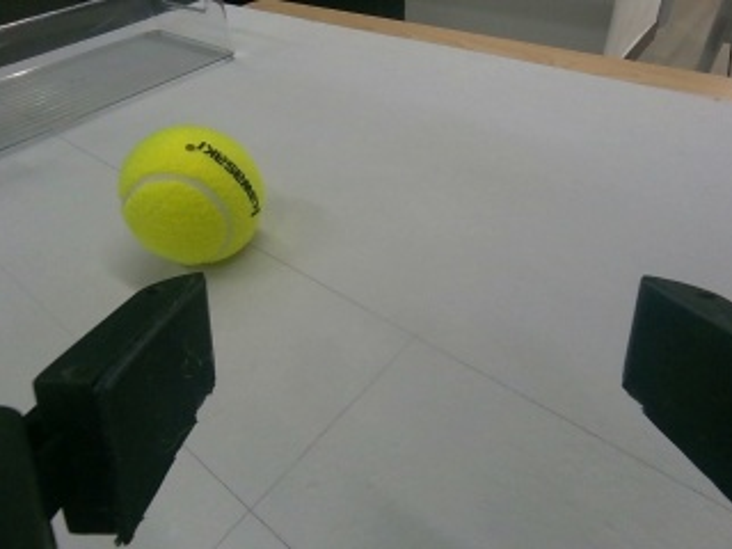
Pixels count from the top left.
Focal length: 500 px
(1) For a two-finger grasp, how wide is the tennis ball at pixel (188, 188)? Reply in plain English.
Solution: The real-world width of the tennis ball at pixel (188, 188) is close to 63mm.
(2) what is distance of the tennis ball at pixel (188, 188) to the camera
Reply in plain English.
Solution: By my estimate, the tennis ball at pixel (188, 188) is 214mm from the camera.
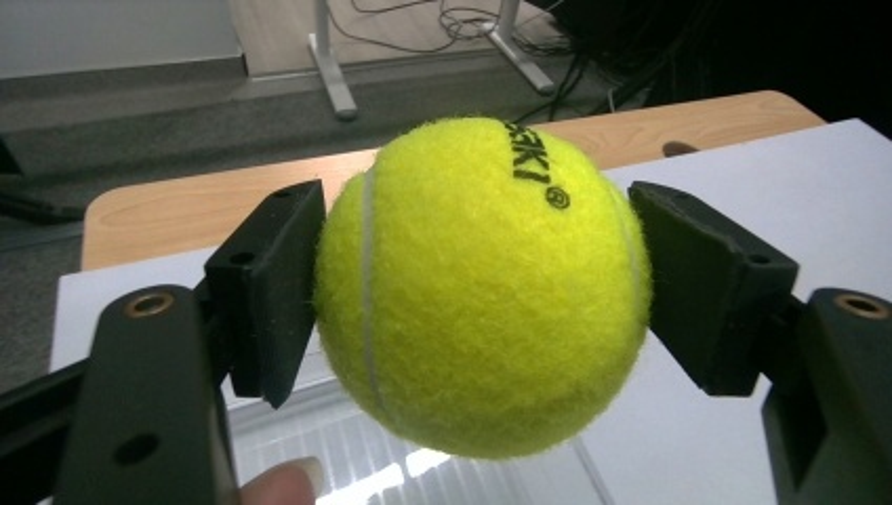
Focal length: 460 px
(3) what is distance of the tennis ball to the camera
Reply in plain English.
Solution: By my estimate, the tennis ball is 75mm from the camera.
